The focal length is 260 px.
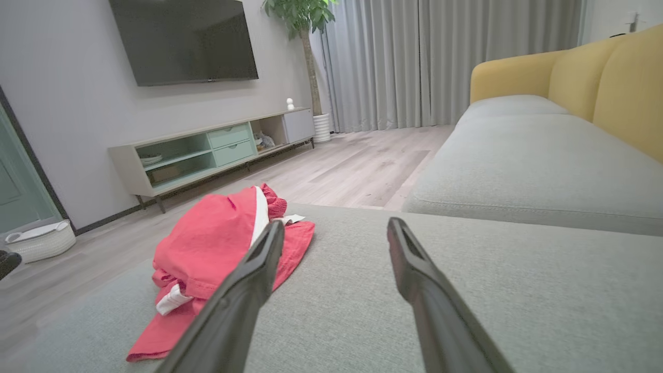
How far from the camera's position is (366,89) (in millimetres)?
3605

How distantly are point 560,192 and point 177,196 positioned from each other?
2481 mm

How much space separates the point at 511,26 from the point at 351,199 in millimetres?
2819

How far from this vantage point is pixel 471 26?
9.110ft

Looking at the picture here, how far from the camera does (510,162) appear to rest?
0.604 metres

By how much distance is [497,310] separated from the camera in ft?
0.727

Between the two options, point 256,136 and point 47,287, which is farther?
point 256,136

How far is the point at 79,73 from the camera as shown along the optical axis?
1543 mm

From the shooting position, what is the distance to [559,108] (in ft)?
4.401

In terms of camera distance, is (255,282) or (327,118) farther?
(327,118)

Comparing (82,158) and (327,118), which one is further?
(327,118)

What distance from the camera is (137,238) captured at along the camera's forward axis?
151.3 centimetres

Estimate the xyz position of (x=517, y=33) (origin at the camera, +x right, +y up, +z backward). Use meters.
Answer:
(1.969, 1.849, -2.611)

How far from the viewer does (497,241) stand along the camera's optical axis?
0.319 m

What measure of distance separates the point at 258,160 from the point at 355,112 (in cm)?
169.8

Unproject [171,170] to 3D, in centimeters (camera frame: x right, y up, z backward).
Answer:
(-127.3, 29.8, -201.5)

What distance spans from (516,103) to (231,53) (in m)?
2.387

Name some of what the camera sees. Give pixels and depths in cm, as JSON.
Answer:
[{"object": "TV stand", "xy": [207, 150], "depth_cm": 204.4}, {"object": "garment", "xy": [217, 243], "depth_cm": 33.2}]
